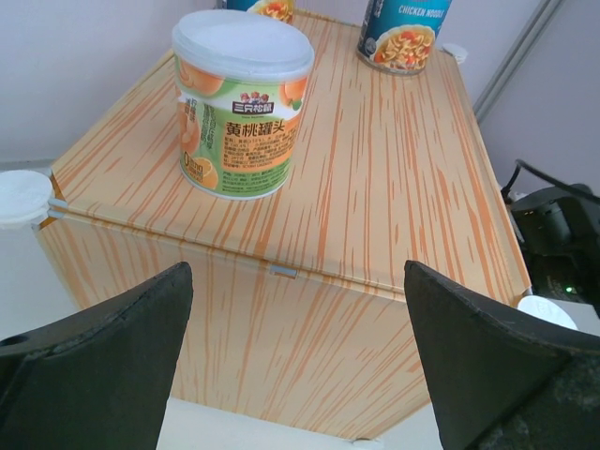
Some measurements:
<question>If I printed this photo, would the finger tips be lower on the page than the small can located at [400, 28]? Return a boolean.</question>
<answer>True.</answer>
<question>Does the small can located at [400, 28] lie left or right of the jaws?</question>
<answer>I'd say right.</answer>
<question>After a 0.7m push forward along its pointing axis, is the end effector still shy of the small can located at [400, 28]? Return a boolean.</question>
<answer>false</answer>
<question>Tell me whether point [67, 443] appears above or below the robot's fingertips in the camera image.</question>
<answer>In the camera image, point [67, 443] is below the robot's fingertips.</answer>
